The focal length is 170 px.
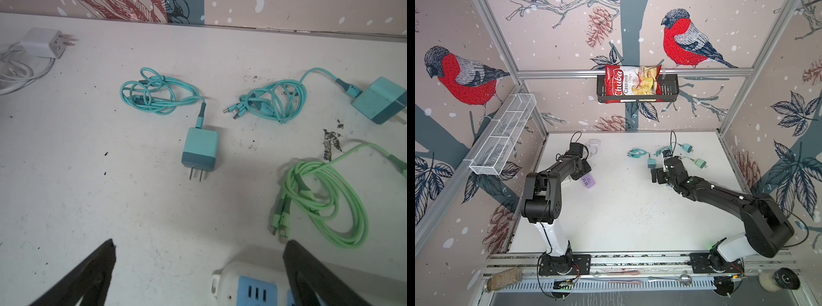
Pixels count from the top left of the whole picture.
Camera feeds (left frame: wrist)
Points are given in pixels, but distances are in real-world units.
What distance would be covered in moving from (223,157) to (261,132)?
6.7cm

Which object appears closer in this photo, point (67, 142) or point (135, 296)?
point (135, 296)

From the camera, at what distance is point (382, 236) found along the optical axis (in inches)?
7.55

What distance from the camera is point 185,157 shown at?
0.210 metres

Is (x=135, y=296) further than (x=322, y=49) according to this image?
No

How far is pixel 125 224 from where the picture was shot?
0.205m

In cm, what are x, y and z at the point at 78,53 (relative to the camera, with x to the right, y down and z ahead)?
(-25.2, -18.6, 33.7)

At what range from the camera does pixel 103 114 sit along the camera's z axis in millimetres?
272

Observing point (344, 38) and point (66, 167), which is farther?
point (344, 38)

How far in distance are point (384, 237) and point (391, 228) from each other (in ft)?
0.046

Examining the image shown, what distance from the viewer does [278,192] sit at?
214 mm

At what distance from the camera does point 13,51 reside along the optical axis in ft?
1.136

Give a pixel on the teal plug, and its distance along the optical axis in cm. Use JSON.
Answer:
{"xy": [199, 150], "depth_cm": 20.9}

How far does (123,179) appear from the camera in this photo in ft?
0.746

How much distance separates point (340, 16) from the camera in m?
0.336

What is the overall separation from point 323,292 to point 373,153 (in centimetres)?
24.7

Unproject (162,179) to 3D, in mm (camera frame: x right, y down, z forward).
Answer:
(-55, 33, 226)

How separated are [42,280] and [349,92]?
17.91 inches
